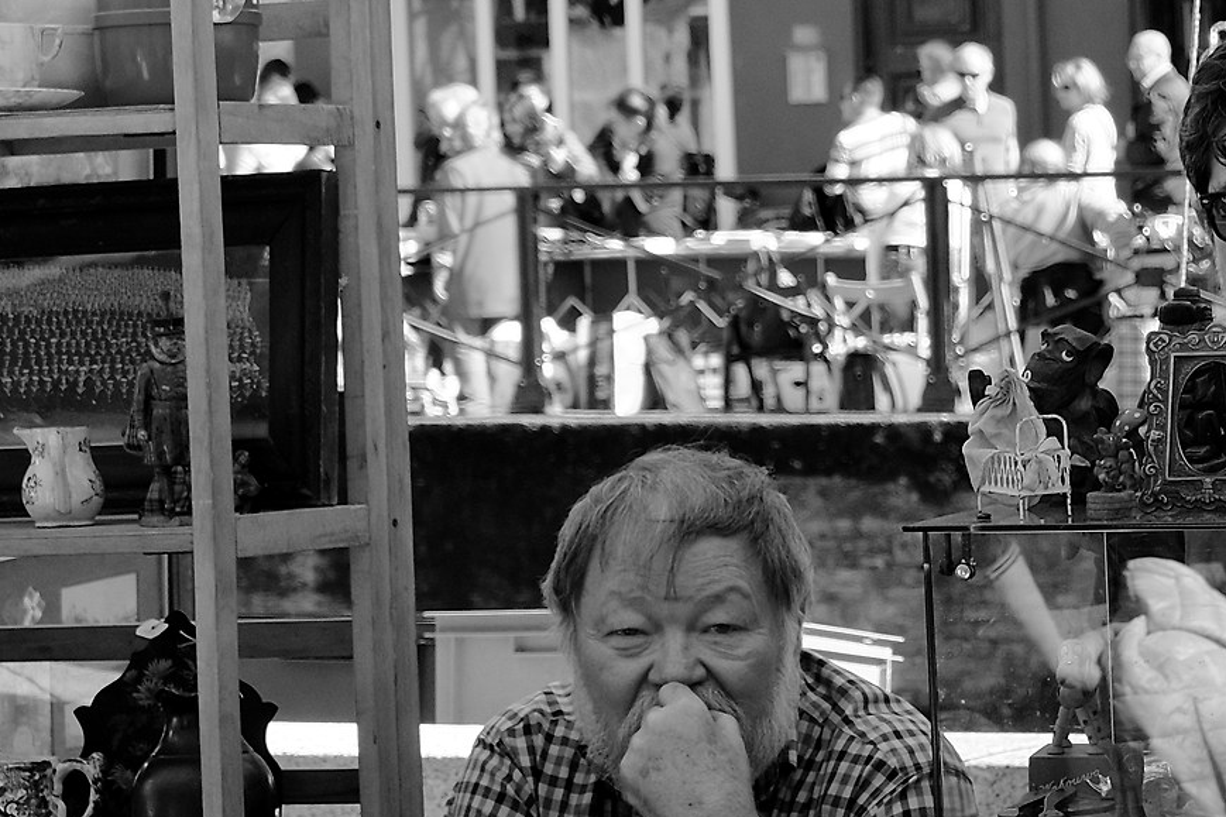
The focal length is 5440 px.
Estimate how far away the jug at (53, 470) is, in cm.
402.7
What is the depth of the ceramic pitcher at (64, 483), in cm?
402.7
